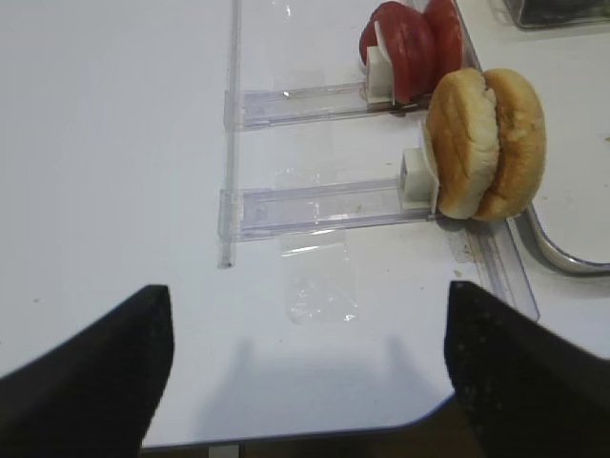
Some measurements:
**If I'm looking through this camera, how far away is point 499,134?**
Relative to the camera, point 499,134 sits at a depth of 9.8 inches.

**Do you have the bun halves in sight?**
Yes

